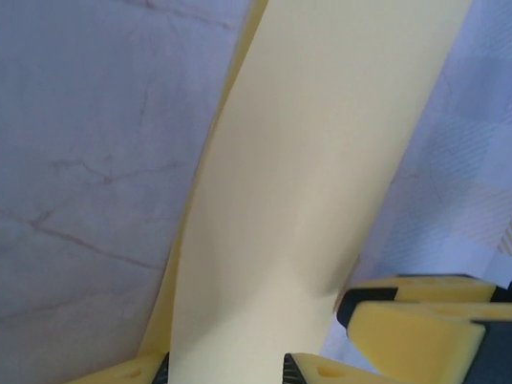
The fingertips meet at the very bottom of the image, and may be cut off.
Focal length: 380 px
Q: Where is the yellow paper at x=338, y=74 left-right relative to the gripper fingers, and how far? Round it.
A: right 0.03 m
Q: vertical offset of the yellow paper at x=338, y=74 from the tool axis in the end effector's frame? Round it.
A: up 0.07 m
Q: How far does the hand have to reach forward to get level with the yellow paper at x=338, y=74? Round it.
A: 0.04 m
